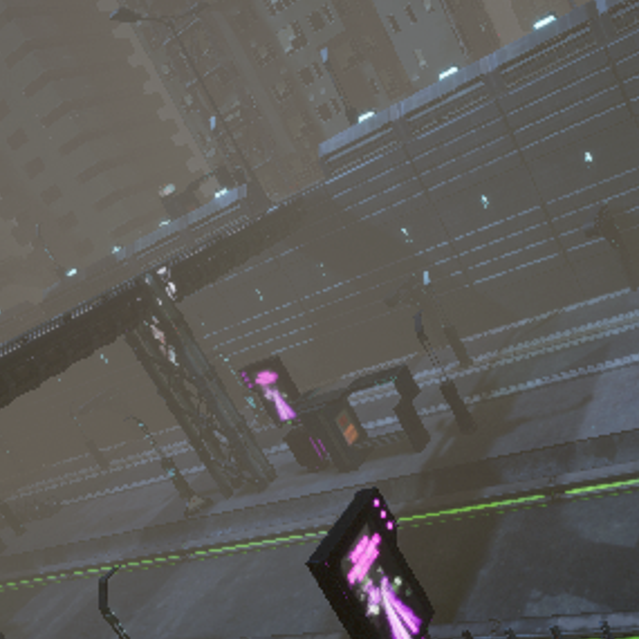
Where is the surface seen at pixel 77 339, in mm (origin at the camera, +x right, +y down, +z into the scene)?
(-9499, 782, 31277)

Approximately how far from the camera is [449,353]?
4168cm

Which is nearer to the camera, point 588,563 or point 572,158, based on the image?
point 588,563

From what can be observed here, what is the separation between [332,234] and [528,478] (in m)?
22.6

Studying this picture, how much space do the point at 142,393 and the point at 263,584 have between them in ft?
107

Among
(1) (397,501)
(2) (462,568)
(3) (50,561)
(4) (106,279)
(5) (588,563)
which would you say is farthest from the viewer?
(4) (106,279)

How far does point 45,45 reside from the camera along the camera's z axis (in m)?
73.0

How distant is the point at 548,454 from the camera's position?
1015 inches

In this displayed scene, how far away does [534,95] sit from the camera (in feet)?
113

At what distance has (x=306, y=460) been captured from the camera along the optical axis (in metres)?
35.5

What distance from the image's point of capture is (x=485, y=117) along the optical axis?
3641cm

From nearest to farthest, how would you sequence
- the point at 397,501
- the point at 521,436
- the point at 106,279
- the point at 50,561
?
1. the point at 521,436
2. the point at 397,501
3. the point at 50,561
4. the point at 106,279

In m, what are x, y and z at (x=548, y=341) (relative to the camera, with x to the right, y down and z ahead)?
(11.77, 1.13, 35.14)

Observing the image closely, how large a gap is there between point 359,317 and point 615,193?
18.0 meters

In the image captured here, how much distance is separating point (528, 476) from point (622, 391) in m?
5.03

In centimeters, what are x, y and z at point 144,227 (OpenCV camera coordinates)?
(-1635, -907, 7380)

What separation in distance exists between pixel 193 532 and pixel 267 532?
6915mm

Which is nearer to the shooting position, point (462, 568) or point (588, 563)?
point (588, 563)

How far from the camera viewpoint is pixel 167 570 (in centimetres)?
3705

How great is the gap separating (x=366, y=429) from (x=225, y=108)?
35557mm

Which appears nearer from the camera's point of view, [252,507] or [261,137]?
[252,507]

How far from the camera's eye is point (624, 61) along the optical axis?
104ft

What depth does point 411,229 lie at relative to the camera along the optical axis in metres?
41.7
